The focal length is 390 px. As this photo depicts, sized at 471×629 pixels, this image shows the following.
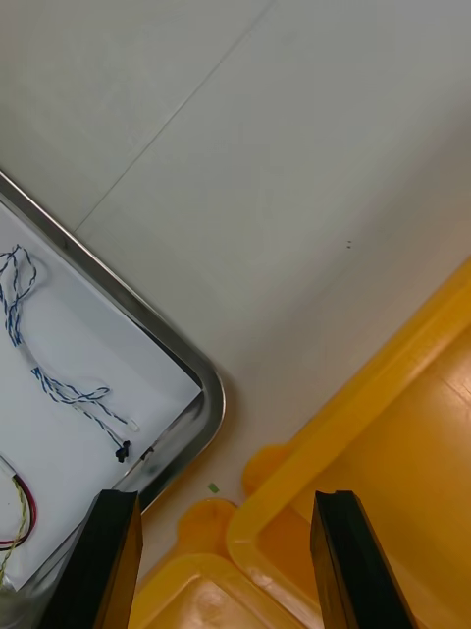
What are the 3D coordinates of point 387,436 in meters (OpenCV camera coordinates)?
(0.107, 0.082, 0.259)

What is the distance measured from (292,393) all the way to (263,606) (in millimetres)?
121

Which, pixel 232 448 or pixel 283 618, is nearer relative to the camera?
pixel 283 618

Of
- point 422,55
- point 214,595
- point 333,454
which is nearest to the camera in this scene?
point 333,454

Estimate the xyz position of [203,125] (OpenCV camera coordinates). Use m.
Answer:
(-0.015, -0.122, 0.249)

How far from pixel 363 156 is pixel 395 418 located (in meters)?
0.172

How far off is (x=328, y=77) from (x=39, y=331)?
253 mm

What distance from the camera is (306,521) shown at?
27.0 centimetres

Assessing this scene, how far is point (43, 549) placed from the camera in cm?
28.3

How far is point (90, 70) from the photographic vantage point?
25.1cm

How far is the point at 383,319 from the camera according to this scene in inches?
10.01

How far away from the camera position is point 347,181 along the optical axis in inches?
9.71

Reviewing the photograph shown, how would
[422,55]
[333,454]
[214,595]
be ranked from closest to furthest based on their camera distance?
[333,454], [422,55], [214,595]

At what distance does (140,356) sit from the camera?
26.4cm

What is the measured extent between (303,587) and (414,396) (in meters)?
0.133

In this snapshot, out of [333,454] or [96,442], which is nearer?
[333,454]

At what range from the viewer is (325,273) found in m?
0.254

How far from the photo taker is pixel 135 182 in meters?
0.256

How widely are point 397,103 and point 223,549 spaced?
28.5 cm

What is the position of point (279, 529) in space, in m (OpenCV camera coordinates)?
(0.032, 0.133, 0.237)

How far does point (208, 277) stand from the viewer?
0.259 metres

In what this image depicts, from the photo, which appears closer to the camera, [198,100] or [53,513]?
[198,100]

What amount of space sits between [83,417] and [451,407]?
250mm
